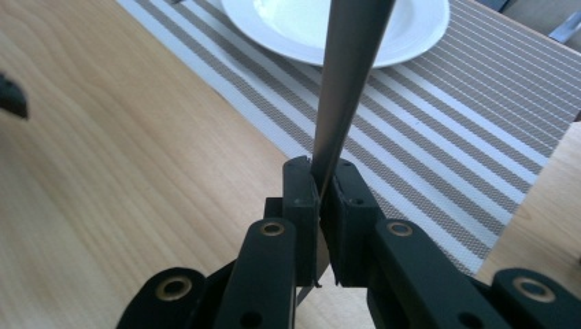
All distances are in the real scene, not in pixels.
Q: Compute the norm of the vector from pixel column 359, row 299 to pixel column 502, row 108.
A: 21.0 cm
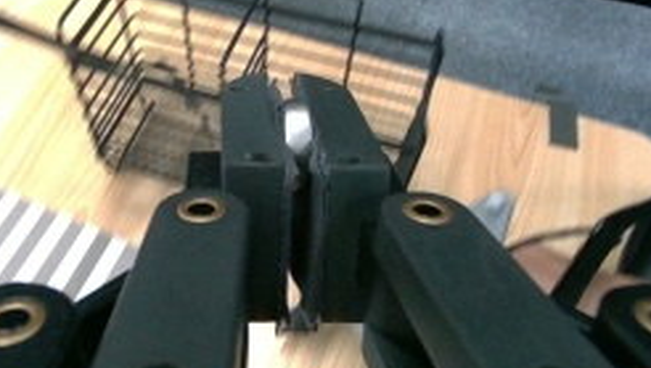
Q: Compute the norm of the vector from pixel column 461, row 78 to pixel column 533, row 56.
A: 20.0 cm
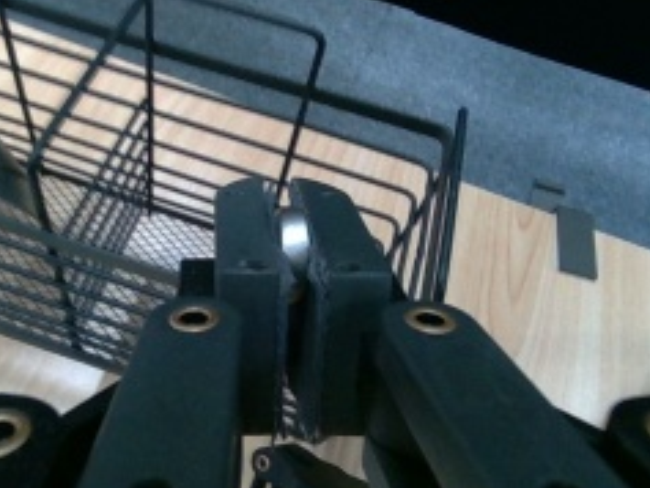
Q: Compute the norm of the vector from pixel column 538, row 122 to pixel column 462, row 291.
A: 121.0 cm
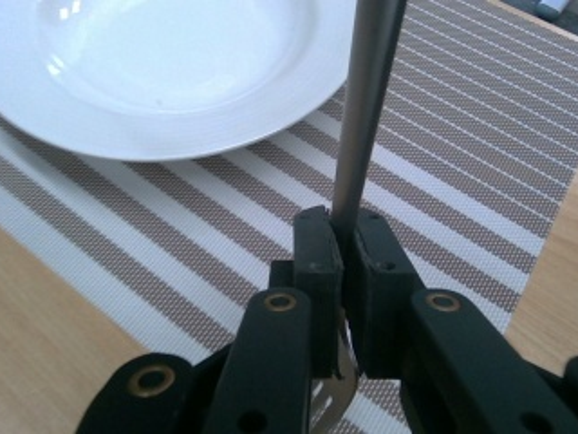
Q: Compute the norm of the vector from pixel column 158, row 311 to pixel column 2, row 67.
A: 13.9 cm
